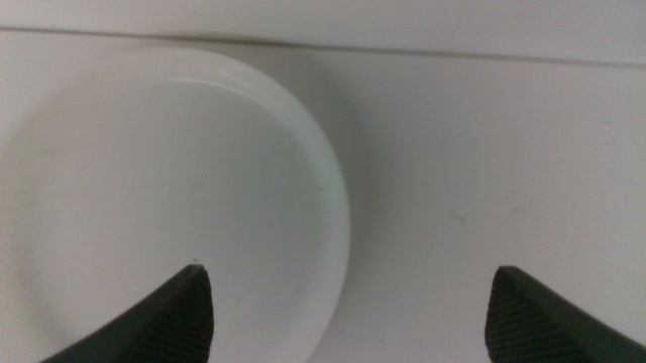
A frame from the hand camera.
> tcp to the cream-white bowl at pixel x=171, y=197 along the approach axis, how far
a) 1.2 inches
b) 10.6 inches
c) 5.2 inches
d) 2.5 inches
c
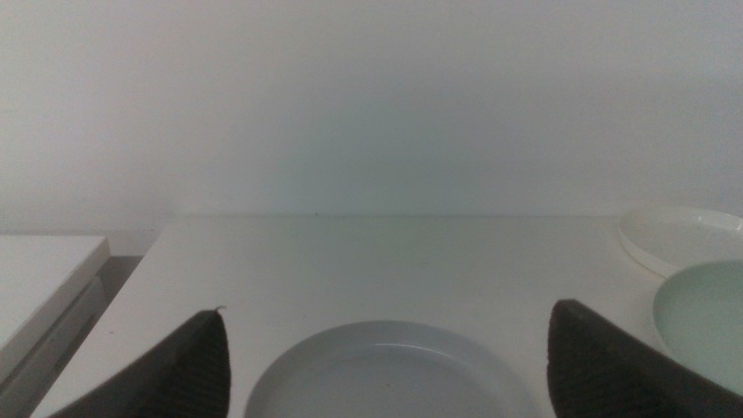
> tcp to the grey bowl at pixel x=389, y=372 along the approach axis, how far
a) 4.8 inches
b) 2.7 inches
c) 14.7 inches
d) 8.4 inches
d
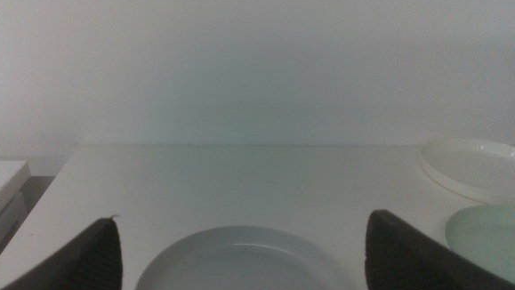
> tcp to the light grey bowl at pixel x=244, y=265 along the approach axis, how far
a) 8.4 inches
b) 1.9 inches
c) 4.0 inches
a
